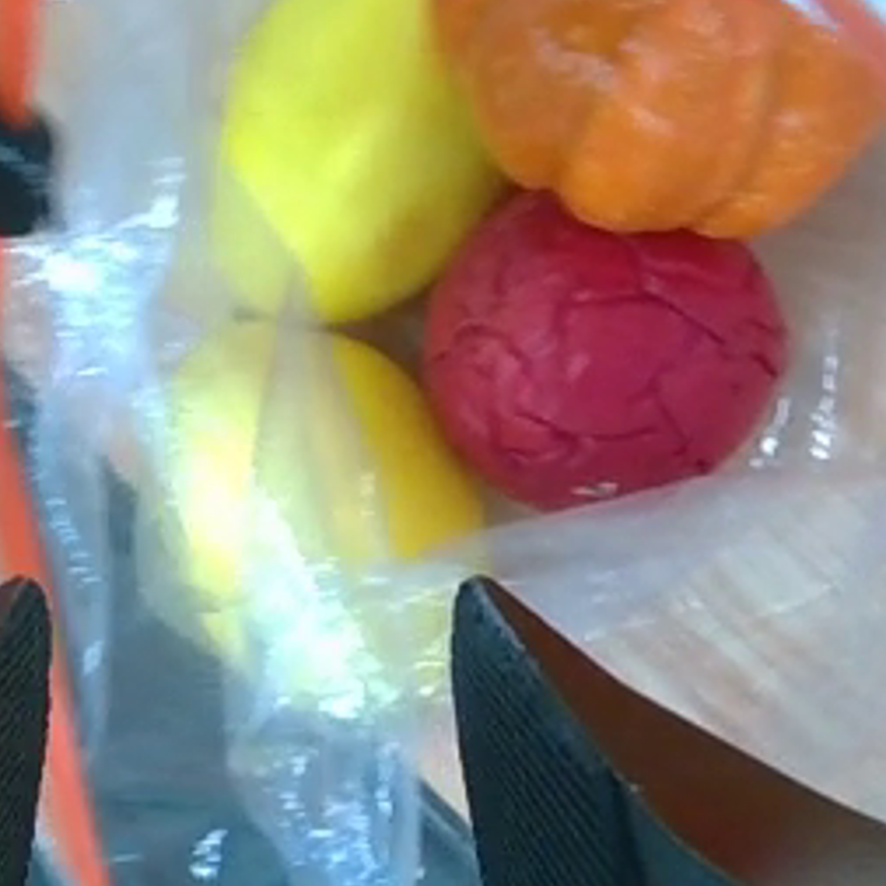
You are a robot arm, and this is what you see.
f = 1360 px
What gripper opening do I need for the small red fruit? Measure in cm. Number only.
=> 6.5
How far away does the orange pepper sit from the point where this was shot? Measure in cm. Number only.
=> 22.5
